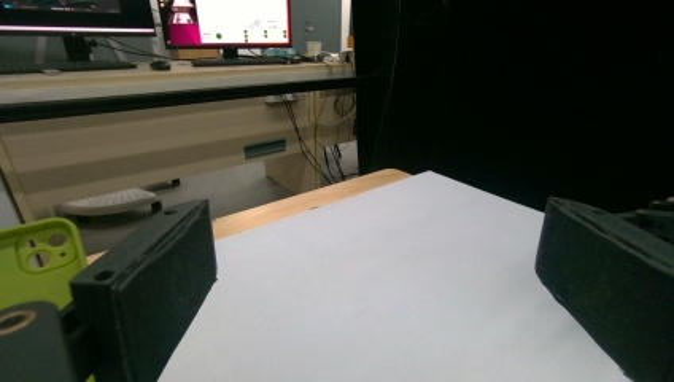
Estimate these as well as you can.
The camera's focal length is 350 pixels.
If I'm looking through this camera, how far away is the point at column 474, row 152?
135.3 centimetres
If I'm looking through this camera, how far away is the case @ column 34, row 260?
26.4 centimetres
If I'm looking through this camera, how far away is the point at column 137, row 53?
169.0 centimetres
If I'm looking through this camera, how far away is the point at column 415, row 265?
41.3 centimetres
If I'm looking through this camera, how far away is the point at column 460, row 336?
31.4 centimetres
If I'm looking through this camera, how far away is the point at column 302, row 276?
38.9 centimetres
